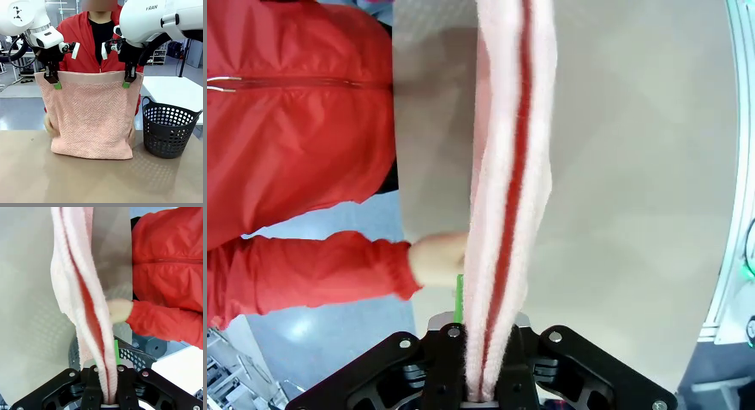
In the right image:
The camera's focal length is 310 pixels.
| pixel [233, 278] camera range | 0.33 m |
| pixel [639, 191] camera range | 0.45 m |
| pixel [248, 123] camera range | 0.27 m |
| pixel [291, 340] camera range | 2.28 m |
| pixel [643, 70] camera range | 0.40 m |
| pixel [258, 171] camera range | 0.31 m |
